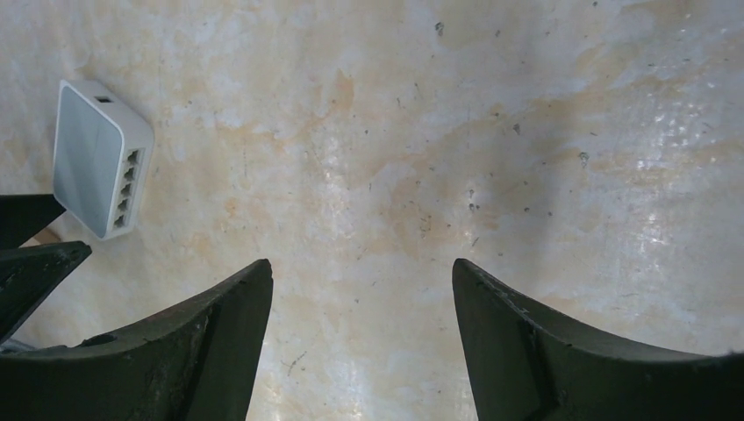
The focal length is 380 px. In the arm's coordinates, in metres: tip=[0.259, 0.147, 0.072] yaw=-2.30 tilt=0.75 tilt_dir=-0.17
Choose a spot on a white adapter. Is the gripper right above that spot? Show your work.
White adapter: at (104, 138)
Spot straight below the gripper: (413, 227)
Offset right in the picture ≈ -0.212 m
Offset up in the picture ≈ 0.042 m
Picture right, in the arm's axes = (cos(yaw), sin(yaw)) = (cos(-2.30), sin(-2.30)) = (-0.666, -0.746)
Picture up, in the arm's axes = (-sin(yaw), cos(yaw)) = (0.746, -0.666)
Move = offset right · picture right + offset up · picture up = -0.212 · (-0.666, -0.746) + 0.042 · (0.746, -0.666) = (0.173, 0.130) m
New position = tip + move = (0.259, 0.147) + (0.173, 0.130) = (0.432, 0.277) m
Distance to move = √(0.173² + 0.130²) = 0.216 m
Lined up (within 0.02 m)? 0.216 ≥ 0.02, so no
